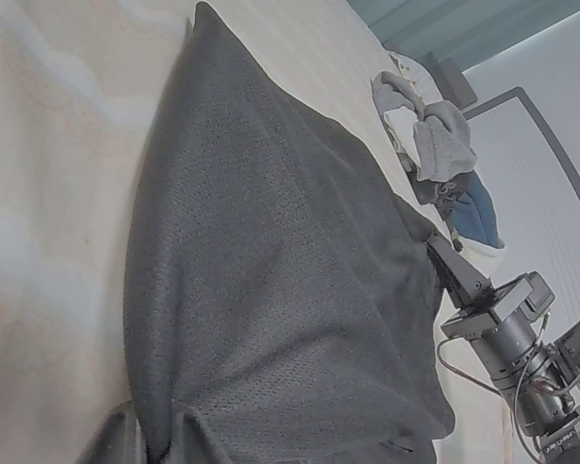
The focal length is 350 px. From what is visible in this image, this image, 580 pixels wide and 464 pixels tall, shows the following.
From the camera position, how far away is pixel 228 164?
0.434 feet

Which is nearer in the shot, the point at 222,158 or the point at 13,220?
the point at 13,220

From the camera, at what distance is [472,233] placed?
30.78 inches

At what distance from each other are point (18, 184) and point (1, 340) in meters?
0.04

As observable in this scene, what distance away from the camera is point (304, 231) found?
160 mm

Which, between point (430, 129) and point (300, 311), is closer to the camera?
point (300, 311)

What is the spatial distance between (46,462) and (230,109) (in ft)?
0.46

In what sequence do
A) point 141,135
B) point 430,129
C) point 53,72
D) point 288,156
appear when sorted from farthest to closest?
point 430,129 → point 288,156 → point 141,135 → point 53,72

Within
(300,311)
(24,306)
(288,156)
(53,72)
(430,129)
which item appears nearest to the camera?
(24,306)

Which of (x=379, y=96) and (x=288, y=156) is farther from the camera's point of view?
(x=379, y=96)

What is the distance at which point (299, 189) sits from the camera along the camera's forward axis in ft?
0.55

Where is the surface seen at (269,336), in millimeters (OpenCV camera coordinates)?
(-6, 38, 129)

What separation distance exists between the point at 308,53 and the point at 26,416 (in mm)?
411

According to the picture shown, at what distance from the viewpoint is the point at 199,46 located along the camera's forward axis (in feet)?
0.50

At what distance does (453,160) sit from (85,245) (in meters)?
0.58

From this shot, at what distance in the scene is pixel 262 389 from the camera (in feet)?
0.40

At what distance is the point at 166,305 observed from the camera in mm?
94

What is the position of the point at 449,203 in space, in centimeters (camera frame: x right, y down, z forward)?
(34.3, -5.8, 77.8)

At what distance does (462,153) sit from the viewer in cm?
57.0

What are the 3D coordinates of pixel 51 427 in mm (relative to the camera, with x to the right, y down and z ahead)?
(-55, 51, 68)

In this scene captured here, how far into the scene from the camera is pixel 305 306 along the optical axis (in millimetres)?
150

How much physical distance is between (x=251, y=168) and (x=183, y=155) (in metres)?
0.03

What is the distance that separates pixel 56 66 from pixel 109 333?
0.10 meters
